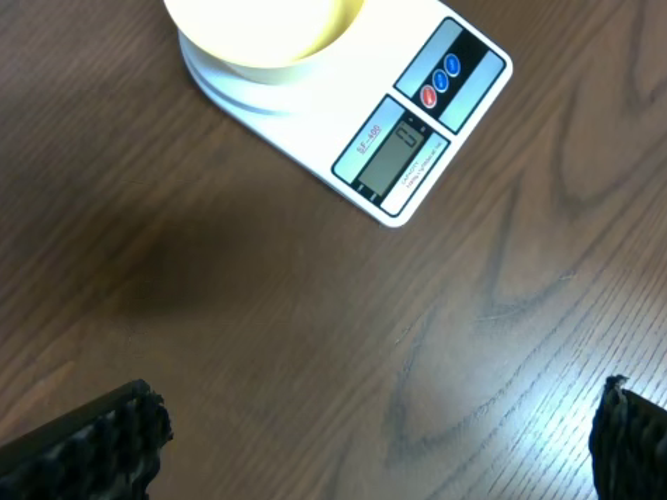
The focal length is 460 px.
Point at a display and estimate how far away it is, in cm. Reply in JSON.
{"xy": [402, 145], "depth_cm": 31.0}
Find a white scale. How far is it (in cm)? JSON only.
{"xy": [371, 120], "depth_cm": 30.8}
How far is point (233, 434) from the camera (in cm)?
30.1
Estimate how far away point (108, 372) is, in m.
0.303
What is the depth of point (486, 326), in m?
0.315
